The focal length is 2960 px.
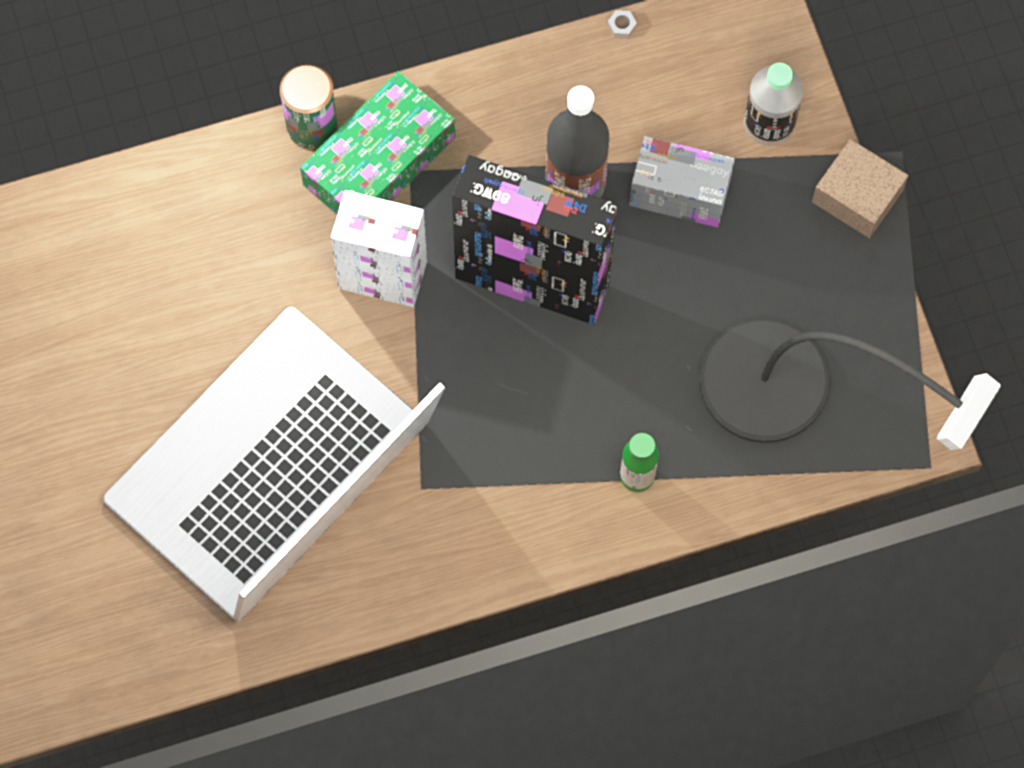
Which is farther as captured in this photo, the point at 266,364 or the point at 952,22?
the point at 952,22

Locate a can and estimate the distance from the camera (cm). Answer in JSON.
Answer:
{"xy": [308, 106], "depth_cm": 368.0}

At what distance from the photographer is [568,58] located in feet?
12.58

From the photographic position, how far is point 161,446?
11.988 feet

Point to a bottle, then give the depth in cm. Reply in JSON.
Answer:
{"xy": [578, 146], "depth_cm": 356.3}

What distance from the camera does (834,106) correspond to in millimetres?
3816

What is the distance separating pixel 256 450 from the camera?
3652 mm

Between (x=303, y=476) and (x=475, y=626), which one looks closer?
(x=303, y=476)

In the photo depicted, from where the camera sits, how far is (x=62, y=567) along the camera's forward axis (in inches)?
142.48

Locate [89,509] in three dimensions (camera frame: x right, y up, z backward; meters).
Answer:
(-0.519, -0.154, -3.642)

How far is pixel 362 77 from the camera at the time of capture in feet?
14.82

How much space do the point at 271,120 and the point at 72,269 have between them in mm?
320

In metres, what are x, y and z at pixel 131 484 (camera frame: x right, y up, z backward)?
(-0.467, -0.123, -3.639)

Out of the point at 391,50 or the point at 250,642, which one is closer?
the point at 250,642

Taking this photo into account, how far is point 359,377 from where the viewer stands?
368.3 cm

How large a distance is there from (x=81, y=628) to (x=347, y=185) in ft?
2.10

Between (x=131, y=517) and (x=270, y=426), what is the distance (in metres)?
0.20

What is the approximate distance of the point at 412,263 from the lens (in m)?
3.60

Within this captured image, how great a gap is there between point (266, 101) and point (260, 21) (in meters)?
0.13
